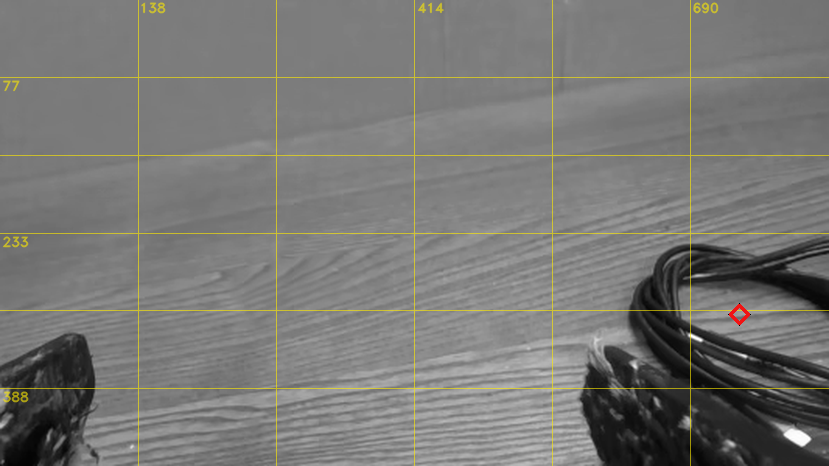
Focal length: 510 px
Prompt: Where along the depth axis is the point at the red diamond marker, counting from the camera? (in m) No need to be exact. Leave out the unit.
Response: 0.30

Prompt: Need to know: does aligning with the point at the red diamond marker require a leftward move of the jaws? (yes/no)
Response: no

